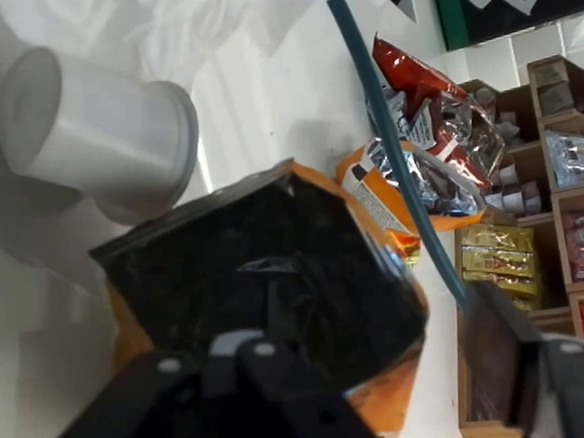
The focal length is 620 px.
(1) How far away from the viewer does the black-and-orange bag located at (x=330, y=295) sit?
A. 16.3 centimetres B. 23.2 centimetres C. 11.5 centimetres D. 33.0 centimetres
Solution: A. 16.3 centimetres
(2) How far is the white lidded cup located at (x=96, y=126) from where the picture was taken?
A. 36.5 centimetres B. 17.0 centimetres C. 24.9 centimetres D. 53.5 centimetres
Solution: B. 17.0 centimetres
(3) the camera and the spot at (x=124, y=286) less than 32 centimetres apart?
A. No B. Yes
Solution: B. Yes
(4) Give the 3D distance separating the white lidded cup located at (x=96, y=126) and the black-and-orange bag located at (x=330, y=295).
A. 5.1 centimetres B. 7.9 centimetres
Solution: B. 7.9 centimetres
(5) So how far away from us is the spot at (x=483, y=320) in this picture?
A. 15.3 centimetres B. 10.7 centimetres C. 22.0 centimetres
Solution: A. 15.3 centimetres
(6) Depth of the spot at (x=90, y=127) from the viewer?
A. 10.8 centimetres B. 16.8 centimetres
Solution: B. 16.8 centimetres
